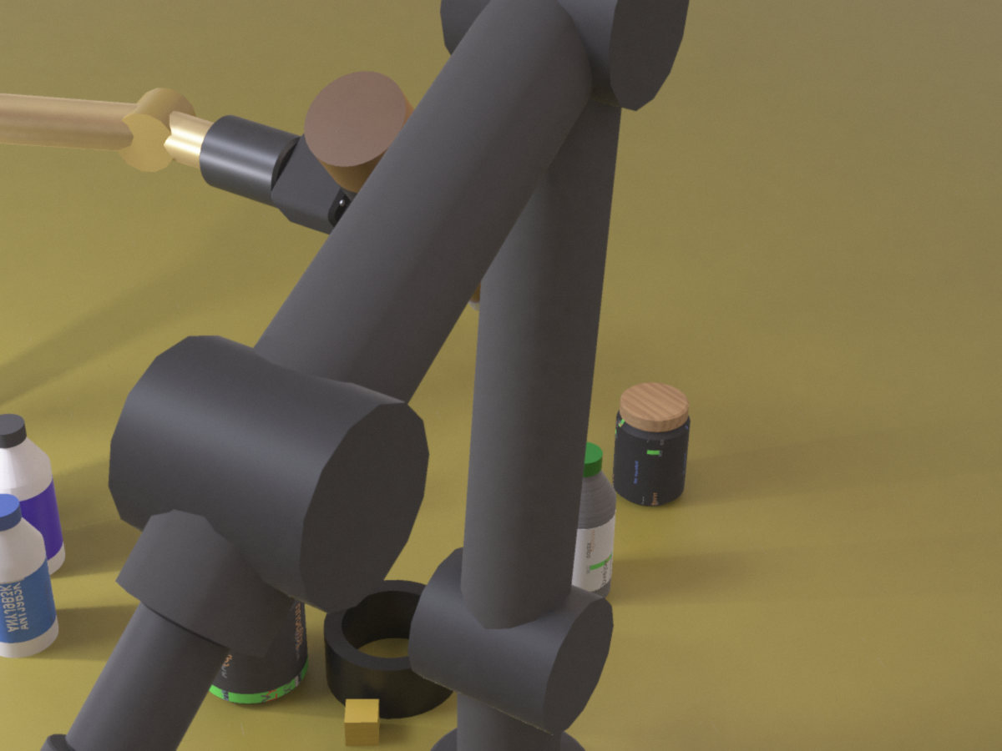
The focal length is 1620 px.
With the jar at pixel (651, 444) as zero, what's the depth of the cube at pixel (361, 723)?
-0.22 meters.
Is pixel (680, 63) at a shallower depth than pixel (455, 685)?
Nope.
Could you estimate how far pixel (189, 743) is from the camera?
1.17 meters.
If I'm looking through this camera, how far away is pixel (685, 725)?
1.20 meters.
